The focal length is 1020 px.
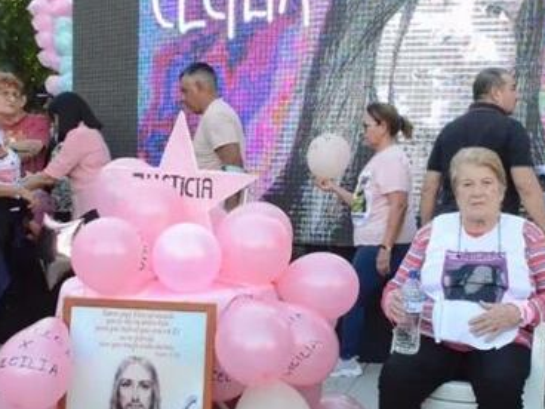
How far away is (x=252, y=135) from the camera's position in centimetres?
670

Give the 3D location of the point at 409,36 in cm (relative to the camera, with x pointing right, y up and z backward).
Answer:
(85, 104, -630)

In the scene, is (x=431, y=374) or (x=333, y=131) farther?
(x=333, y=131)

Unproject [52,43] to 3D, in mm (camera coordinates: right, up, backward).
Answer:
(-1796, 1315, -8512)

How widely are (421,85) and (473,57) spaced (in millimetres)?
358

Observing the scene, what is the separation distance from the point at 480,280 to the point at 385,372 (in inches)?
17.5

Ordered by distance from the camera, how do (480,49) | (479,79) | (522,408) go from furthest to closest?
(480,49) → (479,79) → (522,408)

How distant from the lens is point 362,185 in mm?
5742

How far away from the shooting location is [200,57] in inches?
271

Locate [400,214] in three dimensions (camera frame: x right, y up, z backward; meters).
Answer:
(0.70, -0.05, -5.54)

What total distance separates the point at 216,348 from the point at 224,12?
3722mm

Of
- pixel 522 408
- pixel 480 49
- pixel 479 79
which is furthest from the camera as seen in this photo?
pixel 480 49

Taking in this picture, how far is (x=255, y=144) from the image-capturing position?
6691 mm

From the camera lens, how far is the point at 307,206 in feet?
21.4

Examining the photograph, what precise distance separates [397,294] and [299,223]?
3045 millimetres

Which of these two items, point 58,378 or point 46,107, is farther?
point 46,107

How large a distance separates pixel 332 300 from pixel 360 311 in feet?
5.96

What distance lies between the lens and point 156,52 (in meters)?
7.07

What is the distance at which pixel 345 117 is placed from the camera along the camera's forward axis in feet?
21.1

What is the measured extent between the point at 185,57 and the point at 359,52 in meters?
1.24

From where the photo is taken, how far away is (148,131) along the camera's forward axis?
23.4 ft

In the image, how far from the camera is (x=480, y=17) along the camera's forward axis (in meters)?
6.14
